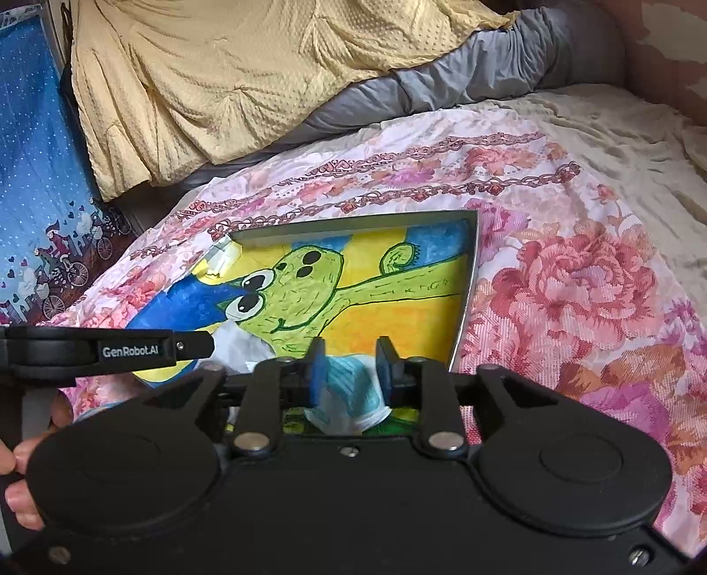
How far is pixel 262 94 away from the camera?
0.89 meters

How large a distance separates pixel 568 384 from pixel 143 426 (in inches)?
6.84

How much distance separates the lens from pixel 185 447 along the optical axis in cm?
5.4

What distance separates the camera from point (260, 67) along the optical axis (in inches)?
35.53

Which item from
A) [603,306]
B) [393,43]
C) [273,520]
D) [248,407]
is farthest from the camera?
[393,43]

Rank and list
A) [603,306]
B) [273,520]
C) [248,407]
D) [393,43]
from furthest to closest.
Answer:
[393,43]
[603,306]
[248,407]
[273,520]

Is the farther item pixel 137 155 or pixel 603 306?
pixel 137 155

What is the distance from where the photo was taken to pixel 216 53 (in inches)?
36.52

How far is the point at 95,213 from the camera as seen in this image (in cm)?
100.9

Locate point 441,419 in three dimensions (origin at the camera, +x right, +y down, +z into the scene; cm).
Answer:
(1.9, 2.8, 6.8)

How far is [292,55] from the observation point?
2.939 feet

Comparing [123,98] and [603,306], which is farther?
[123,98]

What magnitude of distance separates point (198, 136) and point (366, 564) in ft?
3.90

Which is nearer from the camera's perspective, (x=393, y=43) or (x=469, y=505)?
(x=469, y=505)

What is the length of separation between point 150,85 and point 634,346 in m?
1.51

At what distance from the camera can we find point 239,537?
3.7 cm

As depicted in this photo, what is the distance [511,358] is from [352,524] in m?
0.15

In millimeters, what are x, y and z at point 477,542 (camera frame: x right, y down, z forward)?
(18, 37, 36)

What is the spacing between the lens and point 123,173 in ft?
3.12

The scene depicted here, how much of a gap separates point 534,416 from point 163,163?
50.92 inches

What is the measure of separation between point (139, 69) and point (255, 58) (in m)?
0.53

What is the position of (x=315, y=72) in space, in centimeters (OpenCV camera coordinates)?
(-12.9, -68.1, 85.1)

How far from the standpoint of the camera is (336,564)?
0.03 m
